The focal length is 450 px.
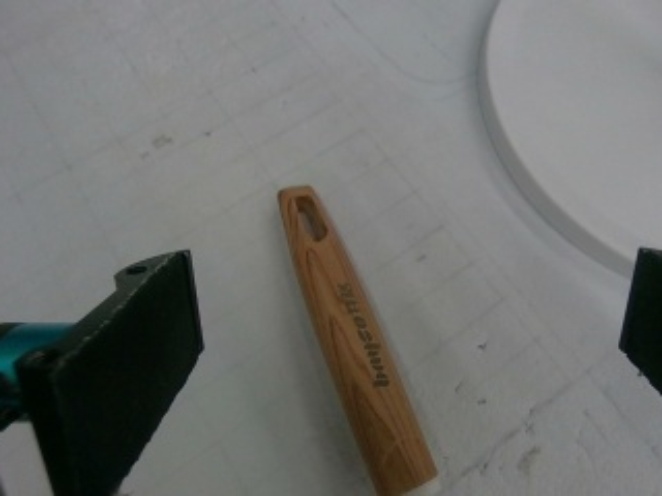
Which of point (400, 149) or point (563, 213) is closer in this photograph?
point (563, 213)

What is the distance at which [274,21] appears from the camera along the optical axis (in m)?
0.23

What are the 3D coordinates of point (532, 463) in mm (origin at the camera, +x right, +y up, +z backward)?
(69, -74, -150)

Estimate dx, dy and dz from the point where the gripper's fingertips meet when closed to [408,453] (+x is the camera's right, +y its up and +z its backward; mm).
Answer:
(7, -57, -25)

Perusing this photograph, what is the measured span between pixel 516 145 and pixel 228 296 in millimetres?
132

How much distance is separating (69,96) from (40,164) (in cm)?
3.6

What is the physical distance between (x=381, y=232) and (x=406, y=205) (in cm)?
1.6

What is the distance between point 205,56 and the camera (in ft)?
0.72

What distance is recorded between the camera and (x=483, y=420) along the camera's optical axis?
0.16m

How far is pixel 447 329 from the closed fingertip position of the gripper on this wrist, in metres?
0.07

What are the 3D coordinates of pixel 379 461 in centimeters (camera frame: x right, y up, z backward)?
(1.5, -6.6, -13.8)

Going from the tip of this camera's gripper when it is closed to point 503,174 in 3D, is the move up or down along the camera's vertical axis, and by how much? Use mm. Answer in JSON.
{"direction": "up", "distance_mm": 38}

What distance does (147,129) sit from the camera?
207mm

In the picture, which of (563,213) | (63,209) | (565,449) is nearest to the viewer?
(565,449)

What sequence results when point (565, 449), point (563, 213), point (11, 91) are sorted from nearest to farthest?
point (565, 449), point (563, 213), point (11, 91)

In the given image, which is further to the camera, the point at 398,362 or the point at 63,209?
the point at 63,209

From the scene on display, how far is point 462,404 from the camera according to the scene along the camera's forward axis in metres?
0.16

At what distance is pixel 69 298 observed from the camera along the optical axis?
0.18 meters

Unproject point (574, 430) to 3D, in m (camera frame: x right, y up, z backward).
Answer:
(0.086, -0.065, -0.152)

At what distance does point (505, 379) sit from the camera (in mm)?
160

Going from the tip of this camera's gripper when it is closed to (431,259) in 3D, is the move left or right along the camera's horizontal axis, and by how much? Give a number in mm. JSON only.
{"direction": "right", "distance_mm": 24}

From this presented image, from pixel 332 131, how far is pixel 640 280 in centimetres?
14.4

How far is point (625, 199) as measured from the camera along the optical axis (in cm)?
16.6

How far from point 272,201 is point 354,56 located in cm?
8.5

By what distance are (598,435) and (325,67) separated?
191 mm

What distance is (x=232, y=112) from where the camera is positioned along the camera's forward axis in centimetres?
20.8

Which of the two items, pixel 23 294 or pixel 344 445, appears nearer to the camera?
pixel 344 445
